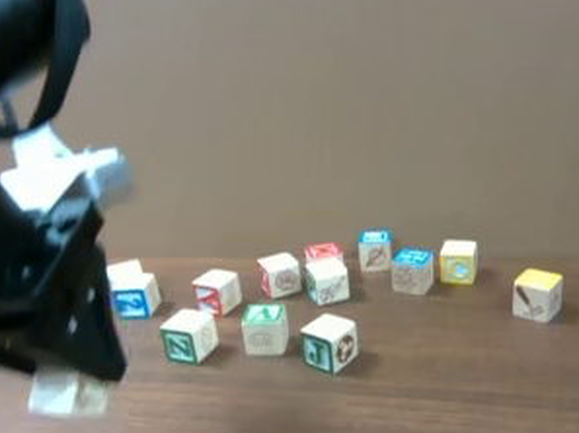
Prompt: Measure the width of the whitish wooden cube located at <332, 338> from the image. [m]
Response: 0.04 m wide.

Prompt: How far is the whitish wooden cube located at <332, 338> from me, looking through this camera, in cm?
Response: Maybe 45 cm.

